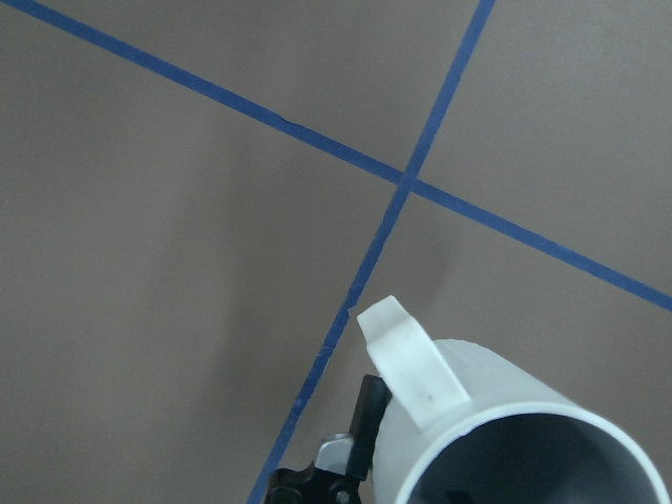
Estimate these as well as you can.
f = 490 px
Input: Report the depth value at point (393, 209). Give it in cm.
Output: 35
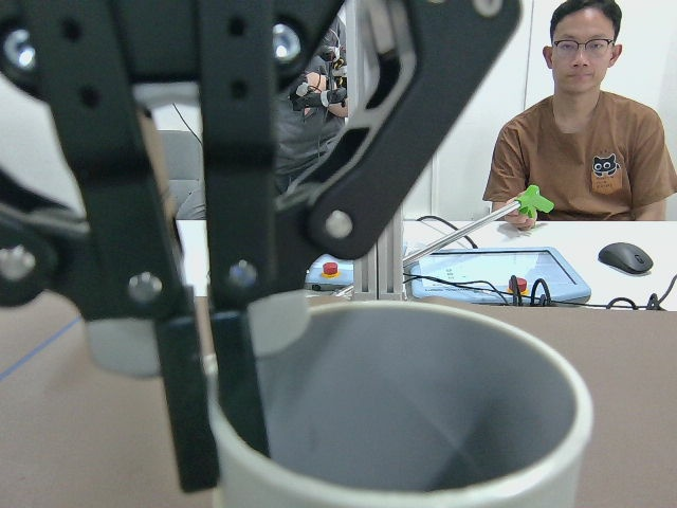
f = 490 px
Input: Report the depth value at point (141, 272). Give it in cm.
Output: 9
